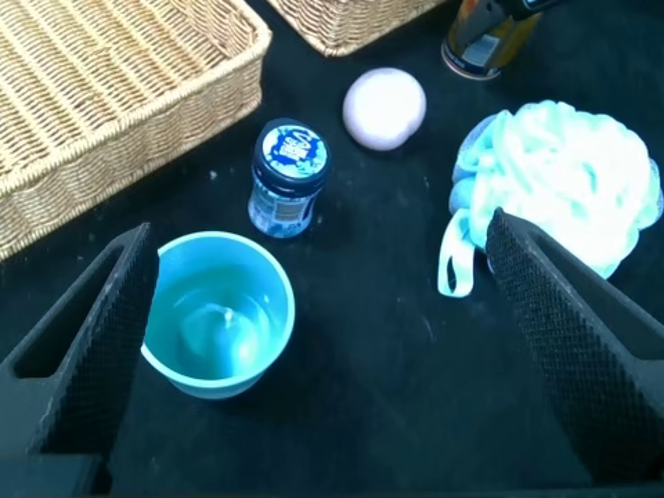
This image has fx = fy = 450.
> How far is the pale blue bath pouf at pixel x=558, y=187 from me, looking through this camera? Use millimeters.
305
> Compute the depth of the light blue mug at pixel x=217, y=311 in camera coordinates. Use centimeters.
29.5
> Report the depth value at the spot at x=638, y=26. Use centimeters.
54.4
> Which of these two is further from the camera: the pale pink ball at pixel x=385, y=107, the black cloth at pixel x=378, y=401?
pale pink ball
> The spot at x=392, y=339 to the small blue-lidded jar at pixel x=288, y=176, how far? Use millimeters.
139
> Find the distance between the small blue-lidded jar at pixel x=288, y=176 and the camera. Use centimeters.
27.1
